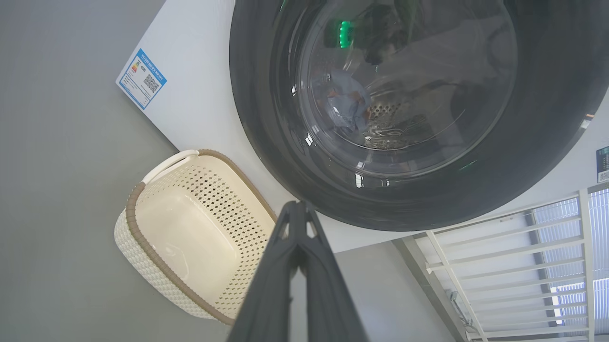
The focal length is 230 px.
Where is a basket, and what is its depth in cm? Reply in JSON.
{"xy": [195, 223], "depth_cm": 48.5}
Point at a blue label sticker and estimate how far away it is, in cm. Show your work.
Location: (142, 81)
Edge pixels: (128, 65), (156, 94)
Apparent span = √((156 − 128)² + (94 − 65)²) = 40 px
Physical span ≈ 7.0 cm
Depth = focal length × physical span / apparent span = 230 × 7.0 / 40 = 40.2 cm
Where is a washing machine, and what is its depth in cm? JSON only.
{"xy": [472, 109], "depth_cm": 30.3}
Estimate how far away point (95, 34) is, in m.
0.449
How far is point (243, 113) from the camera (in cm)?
35.9
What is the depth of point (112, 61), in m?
0.458
